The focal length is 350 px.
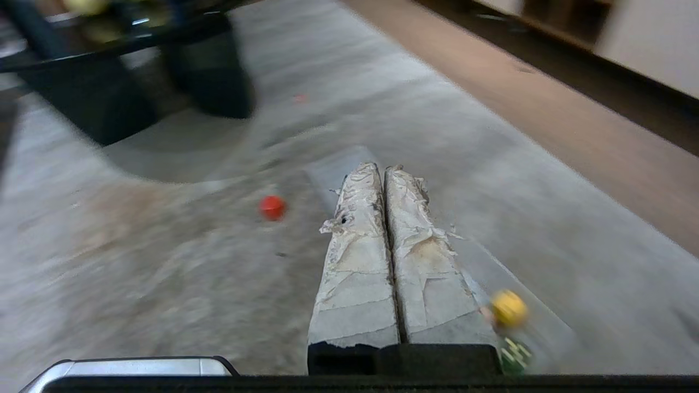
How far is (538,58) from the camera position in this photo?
4.394ft

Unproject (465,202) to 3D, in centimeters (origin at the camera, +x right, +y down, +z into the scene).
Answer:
(30.2, 0.8, 90.6)

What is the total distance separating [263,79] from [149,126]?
0.458 meters

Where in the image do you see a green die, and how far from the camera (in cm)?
(514, 355), 61.0 cm

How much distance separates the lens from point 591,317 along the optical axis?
0.687 metres

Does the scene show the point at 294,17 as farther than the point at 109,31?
Yes

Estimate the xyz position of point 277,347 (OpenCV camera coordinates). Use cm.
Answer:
(-14.6, 30.3, 71.4)

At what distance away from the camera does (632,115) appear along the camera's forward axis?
1070mm

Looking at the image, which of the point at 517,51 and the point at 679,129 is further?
the point at 517,51

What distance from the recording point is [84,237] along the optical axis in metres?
0.955

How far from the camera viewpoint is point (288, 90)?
1.341 meters

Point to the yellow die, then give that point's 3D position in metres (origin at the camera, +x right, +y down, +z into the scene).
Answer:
(509, 308), at (0.306, 0.208, 0.663)

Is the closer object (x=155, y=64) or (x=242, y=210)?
(x=242, y=210)

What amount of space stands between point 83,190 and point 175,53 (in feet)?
1.687

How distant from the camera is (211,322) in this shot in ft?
2.502

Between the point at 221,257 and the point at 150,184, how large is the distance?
39.9cm

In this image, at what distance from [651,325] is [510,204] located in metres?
0.361

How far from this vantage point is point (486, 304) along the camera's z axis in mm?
720

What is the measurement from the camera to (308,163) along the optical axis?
1060 millimetres
